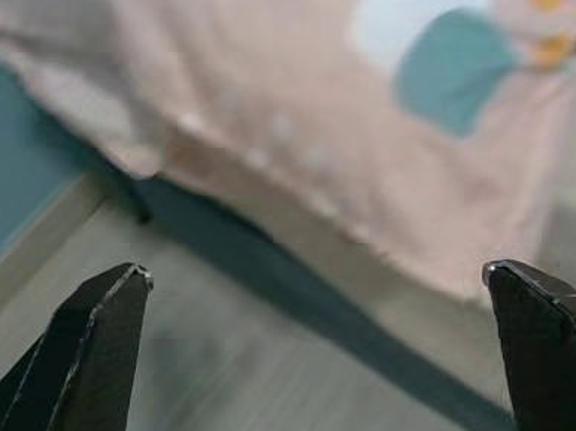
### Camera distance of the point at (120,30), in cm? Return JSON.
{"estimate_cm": 33.1}

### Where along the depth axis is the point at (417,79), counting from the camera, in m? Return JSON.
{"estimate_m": 0.254}

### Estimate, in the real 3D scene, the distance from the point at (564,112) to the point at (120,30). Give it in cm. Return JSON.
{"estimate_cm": 23.1}

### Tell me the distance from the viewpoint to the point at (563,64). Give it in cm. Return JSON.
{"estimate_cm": 26.4}

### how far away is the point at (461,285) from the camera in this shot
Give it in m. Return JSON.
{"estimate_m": 0.261}

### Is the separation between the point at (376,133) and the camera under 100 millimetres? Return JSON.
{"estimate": false}

